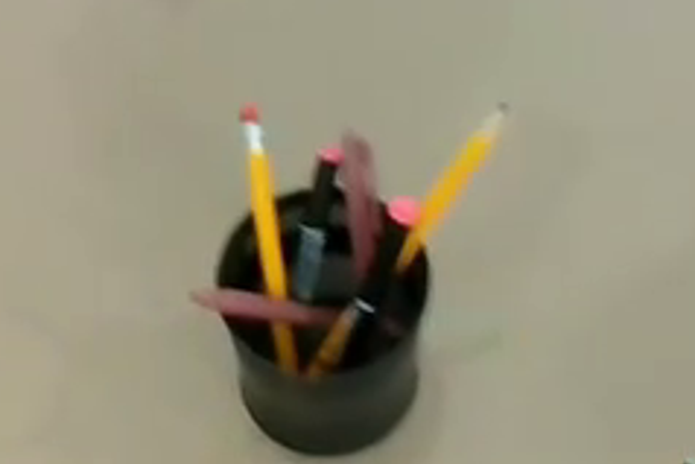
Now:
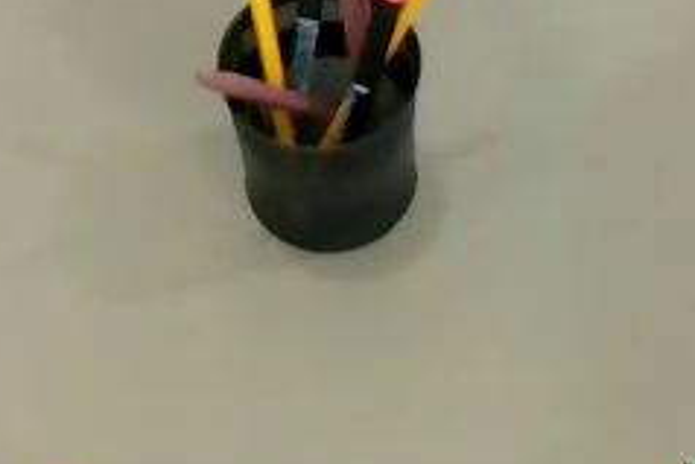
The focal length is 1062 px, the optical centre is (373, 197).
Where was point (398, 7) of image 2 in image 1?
[408, 228]
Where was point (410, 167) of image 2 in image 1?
[414, 373]
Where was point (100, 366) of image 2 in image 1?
out of view
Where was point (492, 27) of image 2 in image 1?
[507, 216]
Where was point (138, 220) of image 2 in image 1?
[131, 410]
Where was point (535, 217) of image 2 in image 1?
[544, 426]
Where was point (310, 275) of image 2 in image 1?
out of view
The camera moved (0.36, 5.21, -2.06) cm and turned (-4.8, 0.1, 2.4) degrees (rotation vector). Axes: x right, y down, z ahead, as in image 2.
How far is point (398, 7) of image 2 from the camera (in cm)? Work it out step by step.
Same point in image 1: (408, 228)
Lens distortion: small
Without the rotation = (408, 228) rotated by (4.8, -0.1, -2.4) degrees = (406, 138)
Parallax in y = 138 - 7 = 131 px
Pixels from centre = 138 - 197 = -59 px
Depth = (focal length * move down - pixels from centre * move ahead) / parallax = (1062 * 5.21 - (-59) * (-2.06)) / 131 = (5533.02 - 121.54) / 131 = 5411.48 / 131 = 41.3 cm
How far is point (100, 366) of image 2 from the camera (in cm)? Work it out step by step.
Same point in image 1: out of view, so can't triangulate
Estimated depth ~ 46.8 cm
